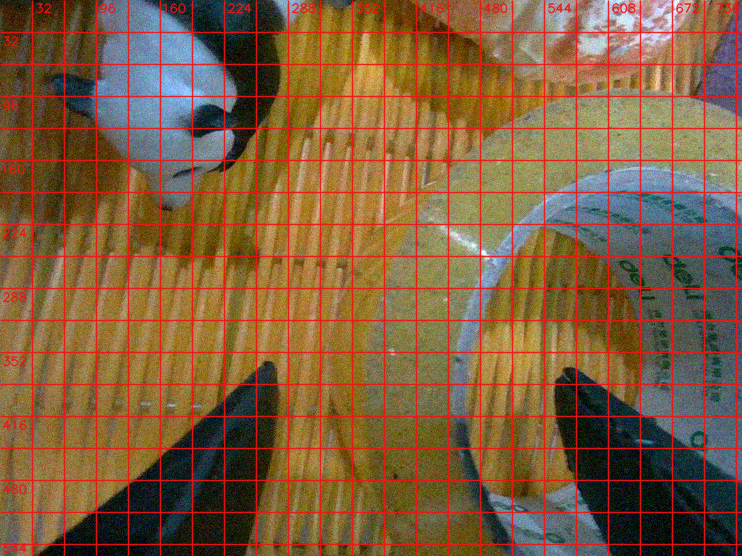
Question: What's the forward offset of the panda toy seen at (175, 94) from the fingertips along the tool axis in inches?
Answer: 0.4 inches

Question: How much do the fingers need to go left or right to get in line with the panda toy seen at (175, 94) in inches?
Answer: 1.7 inches left

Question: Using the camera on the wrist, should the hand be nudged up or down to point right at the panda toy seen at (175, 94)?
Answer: up

